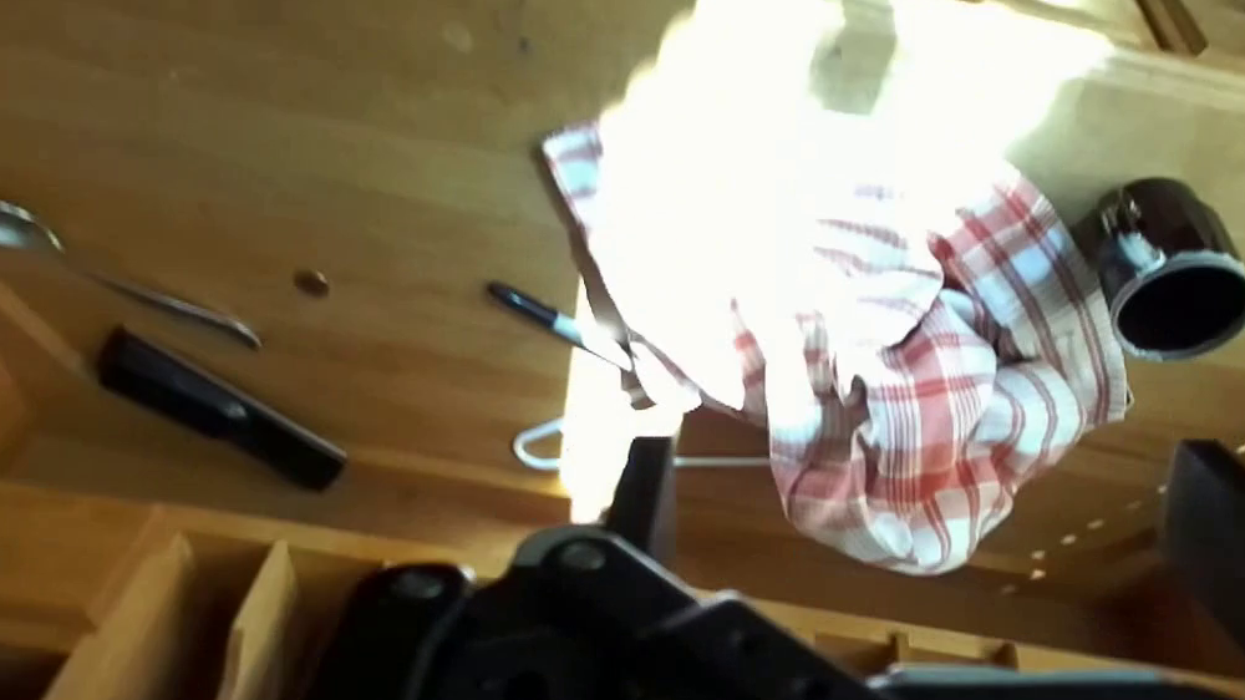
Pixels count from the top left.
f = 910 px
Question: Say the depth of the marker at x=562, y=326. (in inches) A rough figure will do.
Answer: Its depth is about 26 inches.

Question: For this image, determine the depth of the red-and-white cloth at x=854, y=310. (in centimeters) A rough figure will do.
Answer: Around 55 centimeters.

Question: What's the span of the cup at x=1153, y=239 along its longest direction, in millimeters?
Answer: 104 millimeters end to end.

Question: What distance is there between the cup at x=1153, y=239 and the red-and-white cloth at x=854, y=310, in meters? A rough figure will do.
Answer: Around 0.17 meters, point to point.

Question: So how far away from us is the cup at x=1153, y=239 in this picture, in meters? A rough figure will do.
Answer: About 0.47 meters.

